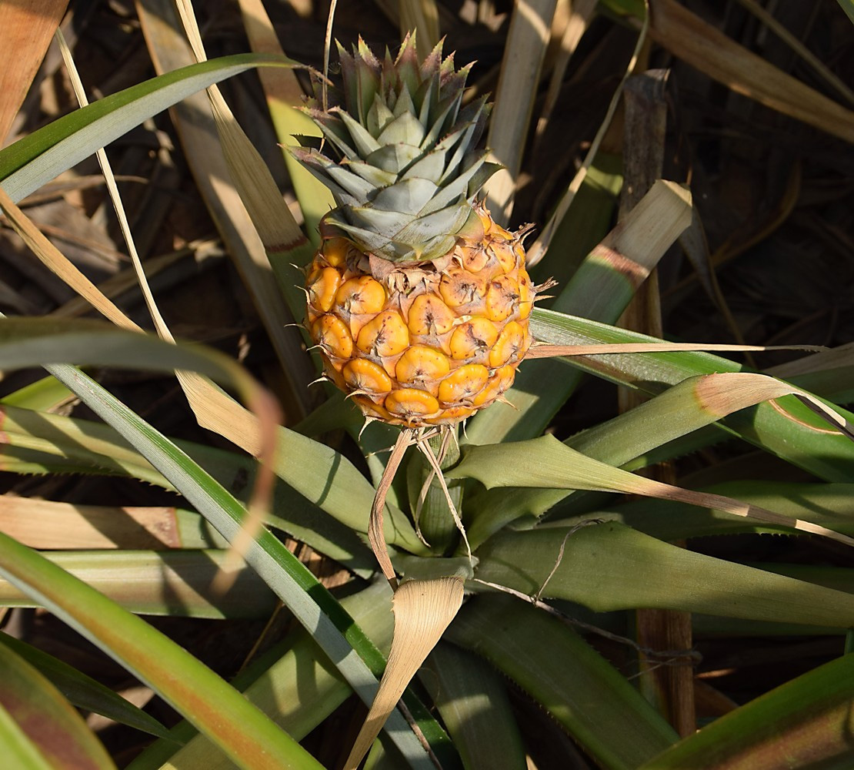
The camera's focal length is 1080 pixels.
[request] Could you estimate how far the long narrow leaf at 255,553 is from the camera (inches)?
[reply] 21.1
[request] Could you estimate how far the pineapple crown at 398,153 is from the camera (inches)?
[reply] 19.6
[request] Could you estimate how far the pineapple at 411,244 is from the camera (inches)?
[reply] 20.0
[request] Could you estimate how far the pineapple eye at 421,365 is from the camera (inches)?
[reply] 20.5
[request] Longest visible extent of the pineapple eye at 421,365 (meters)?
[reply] 0.026
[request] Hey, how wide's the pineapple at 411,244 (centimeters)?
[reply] 10.3
